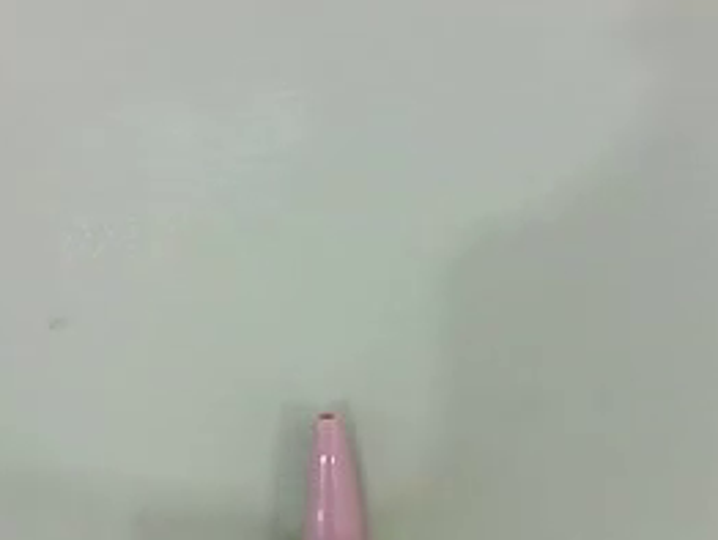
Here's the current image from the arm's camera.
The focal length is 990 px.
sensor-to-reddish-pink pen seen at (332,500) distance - 15 centimeters.
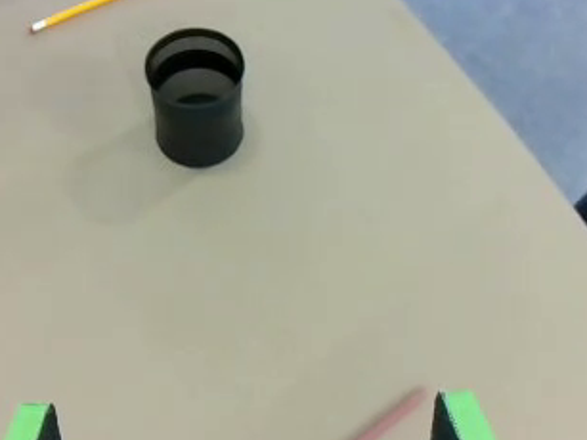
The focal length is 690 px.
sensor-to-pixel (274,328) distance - 57 centimeters.
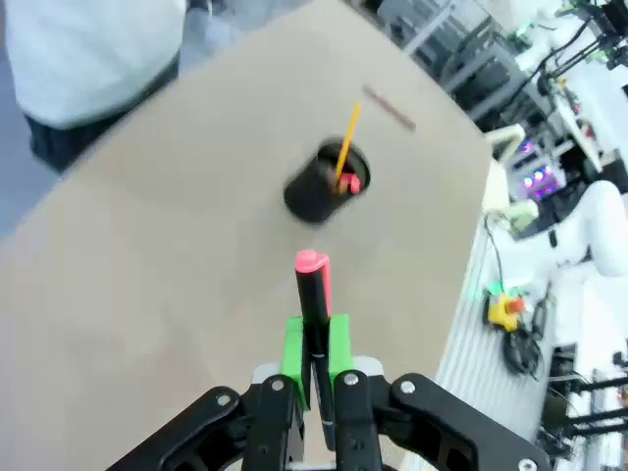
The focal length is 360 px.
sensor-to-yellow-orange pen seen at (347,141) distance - 45 centimeters.
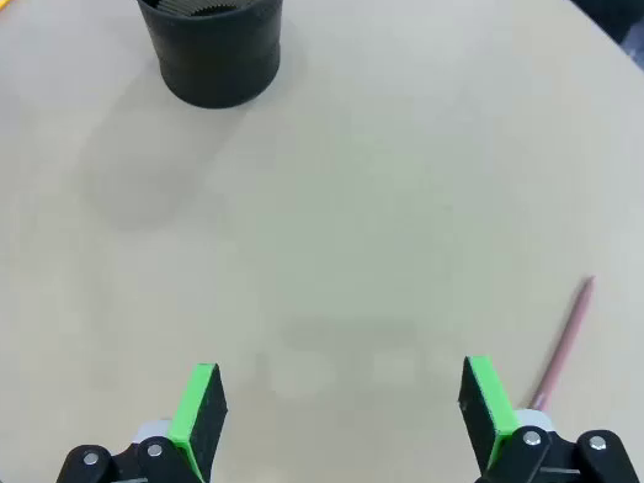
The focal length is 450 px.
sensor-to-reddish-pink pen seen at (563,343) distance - 28 centimeters.
